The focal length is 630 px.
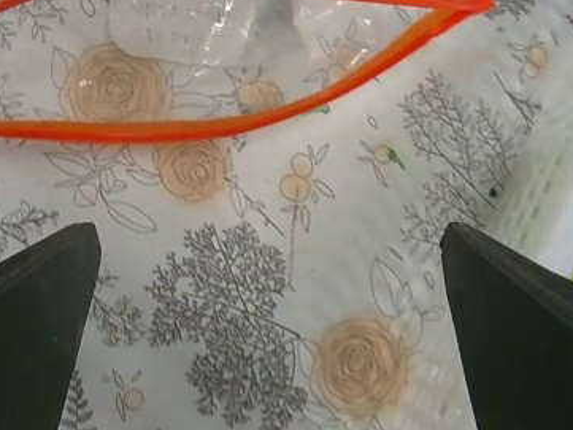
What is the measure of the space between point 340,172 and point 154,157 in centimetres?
7.7

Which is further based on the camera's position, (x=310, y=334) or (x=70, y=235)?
(x=310, y=334)

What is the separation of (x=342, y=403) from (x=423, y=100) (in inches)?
5.20

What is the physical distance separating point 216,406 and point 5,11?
0.171m

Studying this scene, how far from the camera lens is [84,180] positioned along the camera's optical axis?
0.767ft

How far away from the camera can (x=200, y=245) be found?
0.803 feet

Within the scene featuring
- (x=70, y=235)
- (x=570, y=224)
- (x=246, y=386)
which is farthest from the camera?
(x=246, y=386)

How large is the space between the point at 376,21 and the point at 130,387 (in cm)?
18.1

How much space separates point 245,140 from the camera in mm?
251

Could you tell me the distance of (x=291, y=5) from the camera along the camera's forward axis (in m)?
0.257

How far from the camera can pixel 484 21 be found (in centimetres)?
28.2

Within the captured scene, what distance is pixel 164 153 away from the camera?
242 mm

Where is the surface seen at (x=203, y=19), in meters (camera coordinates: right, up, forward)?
(-0.034, 0.079, 0.247)

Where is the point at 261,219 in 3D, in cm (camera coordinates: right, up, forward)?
(-1.0, -0.2, 25.2)

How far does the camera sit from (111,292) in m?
0.236

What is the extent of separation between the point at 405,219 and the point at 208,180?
86 mm

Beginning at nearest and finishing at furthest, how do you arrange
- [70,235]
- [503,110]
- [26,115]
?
[70,235], [26,115], [503,110]

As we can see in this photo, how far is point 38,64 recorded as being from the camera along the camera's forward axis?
23.0cm

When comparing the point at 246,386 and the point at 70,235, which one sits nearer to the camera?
the point at 70,235

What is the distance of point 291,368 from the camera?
9.98 inches

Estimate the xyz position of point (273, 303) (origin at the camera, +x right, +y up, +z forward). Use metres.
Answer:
(-0.005, -0.035, 0.252)

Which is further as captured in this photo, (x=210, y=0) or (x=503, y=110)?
(x=503, y=110)

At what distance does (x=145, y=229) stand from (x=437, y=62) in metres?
0.146
